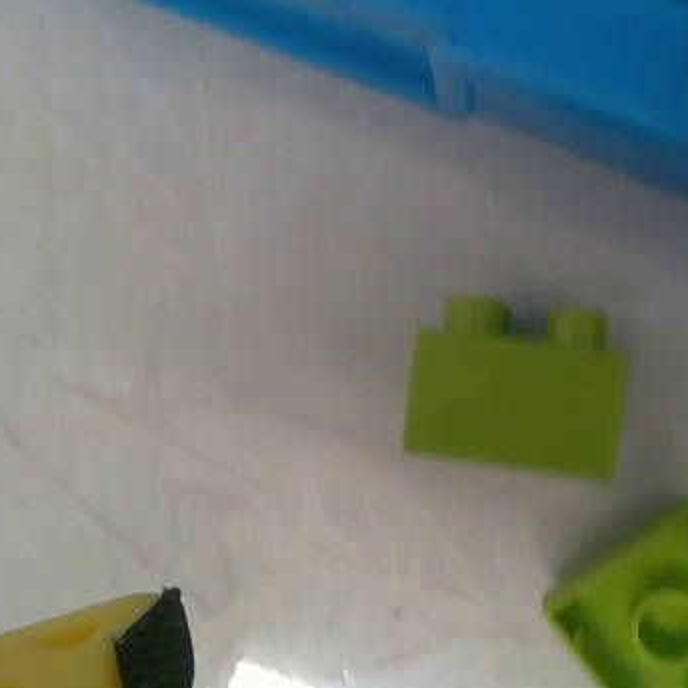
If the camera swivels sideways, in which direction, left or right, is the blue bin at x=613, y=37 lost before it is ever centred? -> left
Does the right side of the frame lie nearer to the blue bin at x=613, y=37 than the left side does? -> yes
